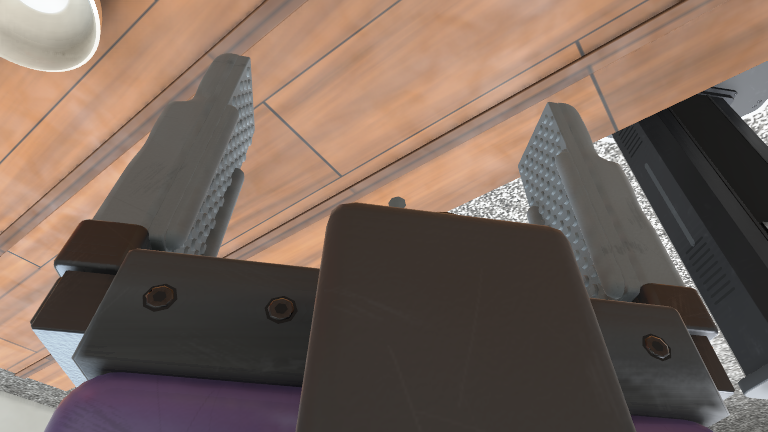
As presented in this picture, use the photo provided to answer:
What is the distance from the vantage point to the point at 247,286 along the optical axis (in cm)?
7.1

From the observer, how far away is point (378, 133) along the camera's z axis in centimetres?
35.8

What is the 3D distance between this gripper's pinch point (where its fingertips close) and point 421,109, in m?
0.194

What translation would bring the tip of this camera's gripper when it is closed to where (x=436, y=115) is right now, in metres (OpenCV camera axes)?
(0.036, -0.042, 0.190)

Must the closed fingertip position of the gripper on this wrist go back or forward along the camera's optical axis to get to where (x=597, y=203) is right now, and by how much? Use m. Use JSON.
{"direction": "back", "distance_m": 0.039}

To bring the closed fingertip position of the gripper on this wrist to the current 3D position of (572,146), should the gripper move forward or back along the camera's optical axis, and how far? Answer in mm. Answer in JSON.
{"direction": "back", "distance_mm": 23}

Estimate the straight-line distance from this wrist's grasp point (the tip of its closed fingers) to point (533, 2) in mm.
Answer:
186

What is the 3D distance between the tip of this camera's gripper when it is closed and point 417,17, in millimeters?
168

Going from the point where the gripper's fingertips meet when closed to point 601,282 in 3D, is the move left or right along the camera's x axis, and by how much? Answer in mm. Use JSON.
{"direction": "right", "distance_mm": 44}

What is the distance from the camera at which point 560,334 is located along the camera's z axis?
0.047 m

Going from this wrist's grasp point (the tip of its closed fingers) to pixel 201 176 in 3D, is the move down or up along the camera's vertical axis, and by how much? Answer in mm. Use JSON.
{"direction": "down", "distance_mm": 25}

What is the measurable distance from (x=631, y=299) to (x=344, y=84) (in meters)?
0.268

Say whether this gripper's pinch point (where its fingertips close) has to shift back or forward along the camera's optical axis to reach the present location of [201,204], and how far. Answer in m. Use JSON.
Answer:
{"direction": "back", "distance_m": 0.055}

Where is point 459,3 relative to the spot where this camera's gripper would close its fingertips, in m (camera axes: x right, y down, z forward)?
(0.043, -0.099, 0.131)

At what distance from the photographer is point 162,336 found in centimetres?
6.4

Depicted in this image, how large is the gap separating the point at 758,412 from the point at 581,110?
333.2 centimetres

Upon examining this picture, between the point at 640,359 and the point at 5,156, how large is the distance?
0.477 metres

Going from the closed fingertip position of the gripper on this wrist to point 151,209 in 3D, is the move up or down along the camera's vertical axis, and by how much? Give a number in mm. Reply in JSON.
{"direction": "down", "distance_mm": 33}

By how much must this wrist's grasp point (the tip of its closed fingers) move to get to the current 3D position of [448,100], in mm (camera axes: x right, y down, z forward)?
(43, -51, 181)

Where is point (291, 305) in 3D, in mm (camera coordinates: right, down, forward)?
(-14, 14, 70)
